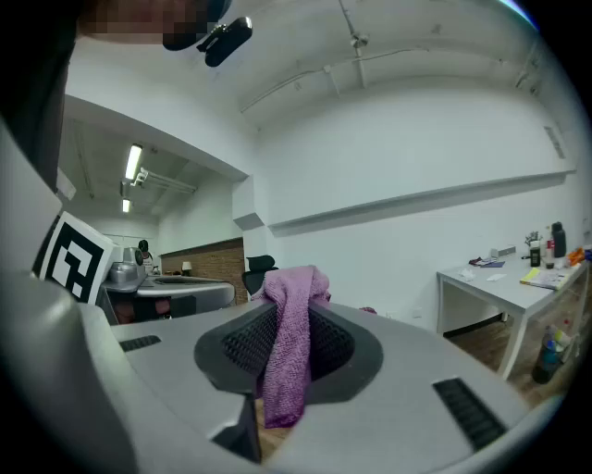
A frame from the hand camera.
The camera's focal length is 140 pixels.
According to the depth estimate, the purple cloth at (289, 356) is 0.084 m from the camera.
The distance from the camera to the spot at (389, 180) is 1.086 m.
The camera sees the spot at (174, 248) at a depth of 3.375 m.
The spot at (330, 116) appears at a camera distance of 1.384 m.
